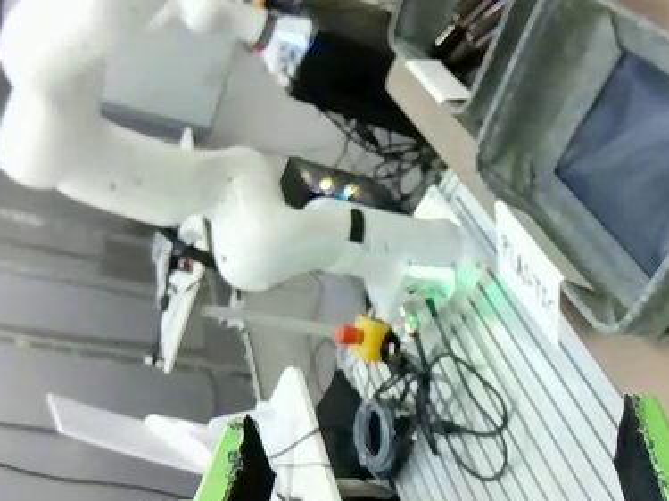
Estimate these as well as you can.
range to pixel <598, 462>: 27.8 inches
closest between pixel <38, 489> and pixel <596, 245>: Pixel <596, 245>
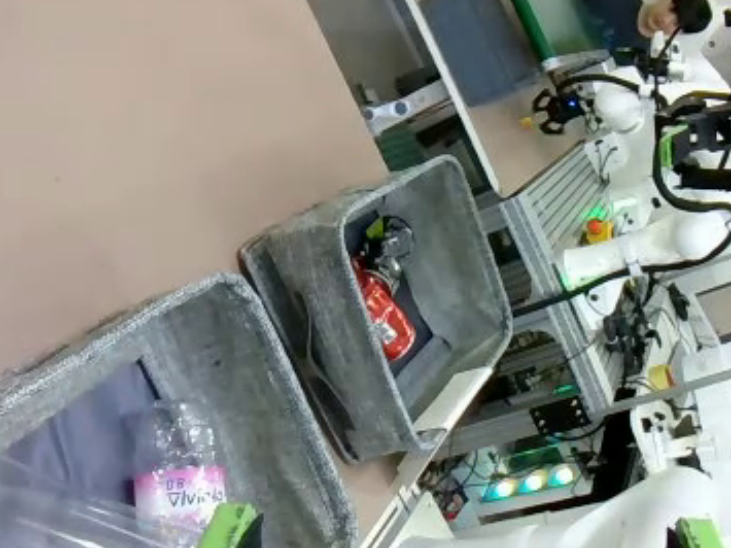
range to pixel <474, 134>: 65.4 inches
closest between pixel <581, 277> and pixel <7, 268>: Pixel <7, 268>
